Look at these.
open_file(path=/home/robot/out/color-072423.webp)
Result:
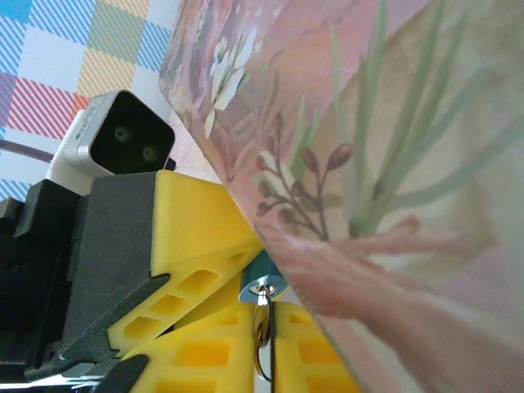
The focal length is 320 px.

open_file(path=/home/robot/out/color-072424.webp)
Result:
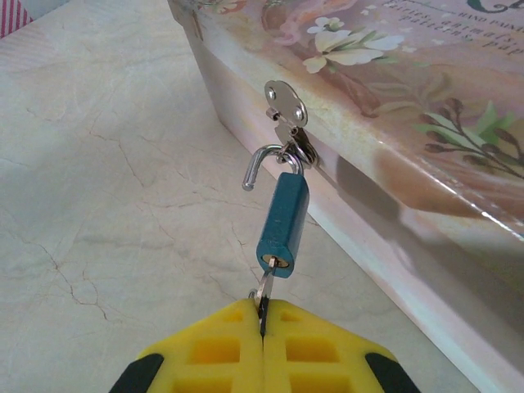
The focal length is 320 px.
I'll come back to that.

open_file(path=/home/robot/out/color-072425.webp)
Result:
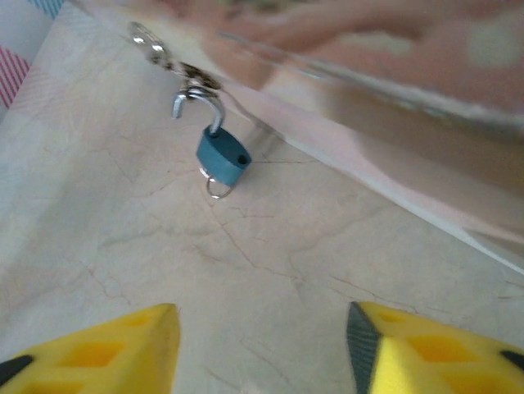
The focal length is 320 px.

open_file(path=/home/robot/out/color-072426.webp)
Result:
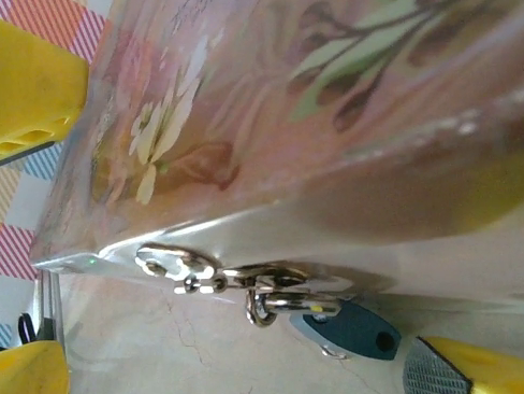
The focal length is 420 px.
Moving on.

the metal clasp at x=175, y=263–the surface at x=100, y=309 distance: 0.31m
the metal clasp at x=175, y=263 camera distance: 0.07m
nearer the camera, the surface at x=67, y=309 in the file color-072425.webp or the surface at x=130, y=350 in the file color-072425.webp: The surface at x=130, y=350 in the file color-072425.webp
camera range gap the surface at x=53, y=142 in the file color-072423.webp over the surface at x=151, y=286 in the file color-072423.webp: 0.49m
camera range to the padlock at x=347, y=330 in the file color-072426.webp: 0.11m
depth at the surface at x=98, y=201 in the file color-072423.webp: 0.10m
